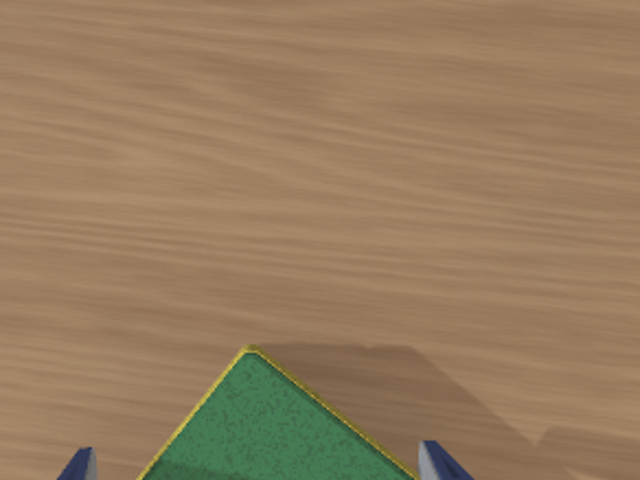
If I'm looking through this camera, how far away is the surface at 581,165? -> The depth is 217 mm.
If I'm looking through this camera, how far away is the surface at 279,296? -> The depth is 211 mm.
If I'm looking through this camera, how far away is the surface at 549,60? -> The depth is 217 mm.
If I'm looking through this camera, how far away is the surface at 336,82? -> The depth is 213 mm.
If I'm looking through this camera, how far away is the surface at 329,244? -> The depth is 212 mm.
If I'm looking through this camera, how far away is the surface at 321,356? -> The depth is 211 mm.
